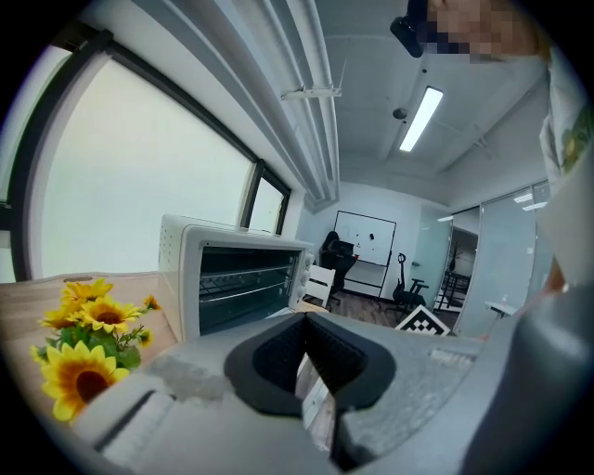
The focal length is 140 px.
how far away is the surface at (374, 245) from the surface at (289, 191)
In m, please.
1.92
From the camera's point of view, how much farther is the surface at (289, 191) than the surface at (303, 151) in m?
0.82
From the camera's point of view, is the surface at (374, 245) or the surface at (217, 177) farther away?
surface at (374, 245)
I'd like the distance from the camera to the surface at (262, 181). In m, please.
1.65
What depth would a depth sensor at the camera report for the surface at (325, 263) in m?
1.91
